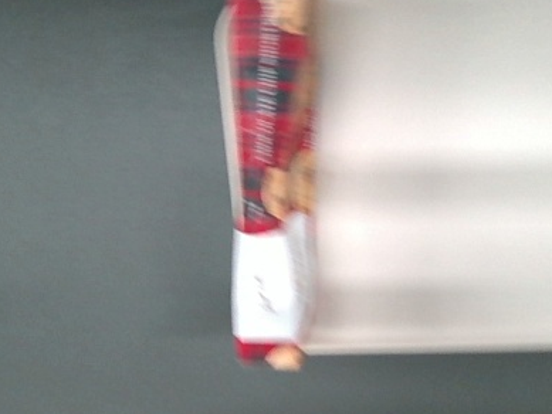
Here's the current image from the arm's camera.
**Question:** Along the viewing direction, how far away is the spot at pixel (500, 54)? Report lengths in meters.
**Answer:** 0.360

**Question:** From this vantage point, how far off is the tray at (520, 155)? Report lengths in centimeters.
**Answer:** 37.0

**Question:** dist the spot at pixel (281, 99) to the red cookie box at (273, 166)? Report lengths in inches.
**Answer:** 1.5

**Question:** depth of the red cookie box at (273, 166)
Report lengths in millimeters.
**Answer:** 333

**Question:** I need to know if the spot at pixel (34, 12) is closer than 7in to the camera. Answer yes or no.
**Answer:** no

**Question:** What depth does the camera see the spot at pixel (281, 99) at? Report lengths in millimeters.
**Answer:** 328

